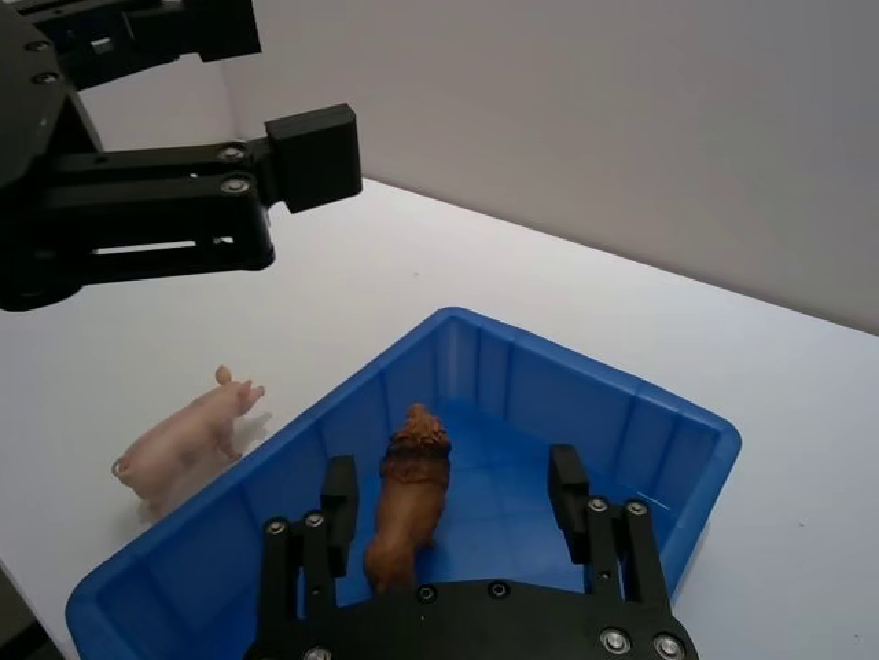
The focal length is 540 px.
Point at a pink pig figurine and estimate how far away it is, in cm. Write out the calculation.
Location: (166, 453)
Edge pixels: (138, 493), (258, 387)
Size in the image = sqrt((258 - 138)^2 + (493 - 387)^2) = 160 px
Real size: about 8.9 cm
Distance = focal length * real size / size in the image = 540 * 8.9 / 160 = 30.0 cm
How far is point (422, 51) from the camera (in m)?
0.539
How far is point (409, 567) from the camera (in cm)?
23.5
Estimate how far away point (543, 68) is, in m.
0.477
